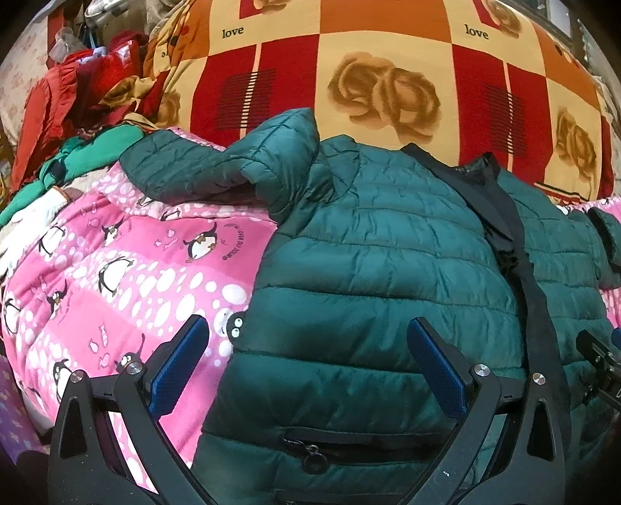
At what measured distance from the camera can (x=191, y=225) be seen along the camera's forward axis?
0.853 feet

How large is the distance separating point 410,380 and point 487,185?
302 millimetres

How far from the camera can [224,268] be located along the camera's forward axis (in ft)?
0.646

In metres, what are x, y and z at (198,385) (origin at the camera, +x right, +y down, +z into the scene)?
(-0.074, 0.089, 0.135)

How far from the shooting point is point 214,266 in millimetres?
197

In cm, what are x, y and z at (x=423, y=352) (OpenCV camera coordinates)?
(5.3, 4.4, 9.3)

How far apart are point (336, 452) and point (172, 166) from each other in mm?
397

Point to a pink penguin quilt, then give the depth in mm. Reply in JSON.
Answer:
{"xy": [117, 280], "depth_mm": 196}

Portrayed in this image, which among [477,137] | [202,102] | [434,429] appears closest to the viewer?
[434,429]

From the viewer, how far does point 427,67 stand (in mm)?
301

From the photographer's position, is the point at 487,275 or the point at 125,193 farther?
the point at 125,193

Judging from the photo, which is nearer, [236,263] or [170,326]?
[170,326]

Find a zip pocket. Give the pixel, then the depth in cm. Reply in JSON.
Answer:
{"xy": [333, 447], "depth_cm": 9.5}

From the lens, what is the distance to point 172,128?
394mm

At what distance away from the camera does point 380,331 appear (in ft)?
0.456

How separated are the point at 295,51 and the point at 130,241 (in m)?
0.455

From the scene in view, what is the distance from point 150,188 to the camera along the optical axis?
0.924 ft

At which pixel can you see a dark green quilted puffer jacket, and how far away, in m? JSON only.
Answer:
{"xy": [381, 249], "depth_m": 0.183}

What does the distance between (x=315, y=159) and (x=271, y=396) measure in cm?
20.6

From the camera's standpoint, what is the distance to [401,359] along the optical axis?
126 millimetres
